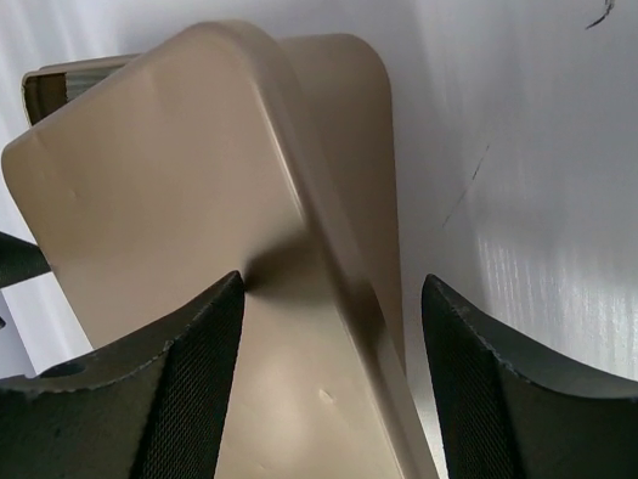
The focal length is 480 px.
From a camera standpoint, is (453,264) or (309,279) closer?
(309,279)

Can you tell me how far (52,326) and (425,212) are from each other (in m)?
0.555

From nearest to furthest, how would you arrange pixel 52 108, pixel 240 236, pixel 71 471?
pixel 71 471 → pixel 240 236 → pixel 52 108

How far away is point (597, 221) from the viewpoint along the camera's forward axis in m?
0.134

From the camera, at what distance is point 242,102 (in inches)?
4.63

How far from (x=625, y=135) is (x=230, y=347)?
0.118 meters

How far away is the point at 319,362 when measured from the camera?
14.2 cm

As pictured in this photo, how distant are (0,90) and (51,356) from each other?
14.61 inches

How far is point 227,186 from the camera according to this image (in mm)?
133

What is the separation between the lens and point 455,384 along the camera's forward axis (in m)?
0.103

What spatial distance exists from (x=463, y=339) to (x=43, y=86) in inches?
8.38

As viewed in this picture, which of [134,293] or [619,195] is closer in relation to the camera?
[619,195]

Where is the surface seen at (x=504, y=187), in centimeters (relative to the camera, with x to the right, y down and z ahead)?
(5.9, -1.7, 14.9)

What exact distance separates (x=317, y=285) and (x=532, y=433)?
0.074 metres

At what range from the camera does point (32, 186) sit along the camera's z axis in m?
0.209

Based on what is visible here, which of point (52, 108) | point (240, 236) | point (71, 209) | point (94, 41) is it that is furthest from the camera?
point (94, 41)

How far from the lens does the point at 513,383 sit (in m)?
0.070

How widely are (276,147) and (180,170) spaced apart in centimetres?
4.0

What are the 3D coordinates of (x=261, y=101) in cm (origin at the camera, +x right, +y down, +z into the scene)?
(-1.4, -3.3, 11.5)

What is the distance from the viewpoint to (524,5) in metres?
0.126

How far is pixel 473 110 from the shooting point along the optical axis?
0.147 meters

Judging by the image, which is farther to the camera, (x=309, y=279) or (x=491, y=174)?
(x=491, y=174)

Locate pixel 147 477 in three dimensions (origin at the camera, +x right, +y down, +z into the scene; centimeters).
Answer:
(-2.6, 3.7, 7.5)
